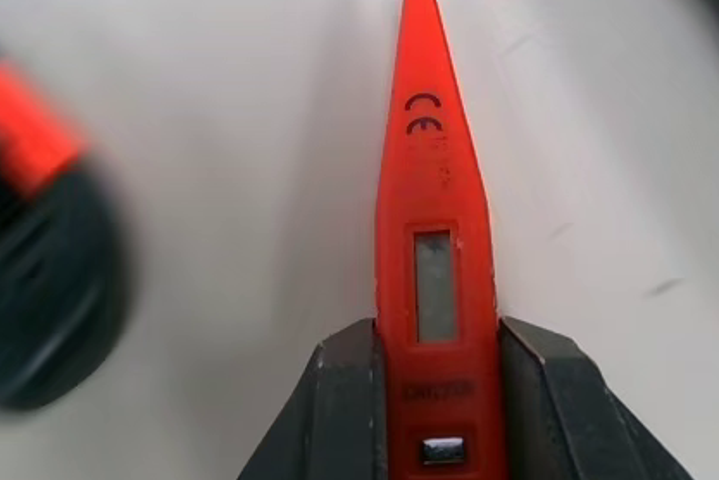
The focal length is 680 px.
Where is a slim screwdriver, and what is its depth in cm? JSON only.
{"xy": [433, 287], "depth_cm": 8.9}
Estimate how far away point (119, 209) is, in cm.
11.0
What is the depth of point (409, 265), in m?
0.090
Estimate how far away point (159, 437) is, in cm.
10.4
